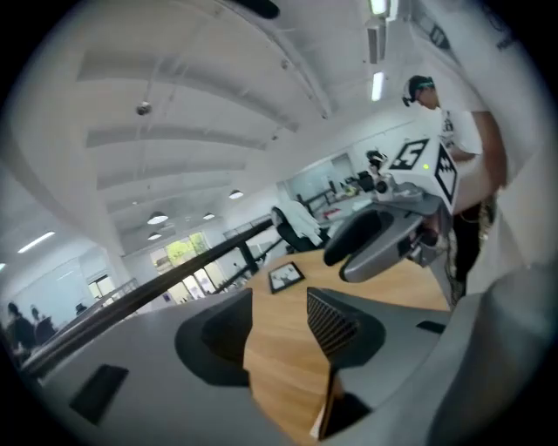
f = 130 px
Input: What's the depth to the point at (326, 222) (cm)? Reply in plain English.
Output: The point at (326, 222) lies at roughly 136.1 cm from the camera.
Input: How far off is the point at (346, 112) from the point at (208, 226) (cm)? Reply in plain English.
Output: The distance from the point at (208, 226) to the point at (346, 112) is 703.0 cm.
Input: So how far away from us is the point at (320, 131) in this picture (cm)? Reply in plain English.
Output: Seen from the camera, the point at (320, 131) lies at a depth of 392.4 cm.
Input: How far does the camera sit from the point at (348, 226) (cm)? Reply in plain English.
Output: The camera sees the point at (348, 226) at a depth of 17.1 cm.
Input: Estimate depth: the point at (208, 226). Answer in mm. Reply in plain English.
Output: Seen from the camera, the point at (208, 226) lies at a depth of 5706 mm.
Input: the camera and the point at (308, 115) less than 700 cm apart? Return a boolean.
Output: true
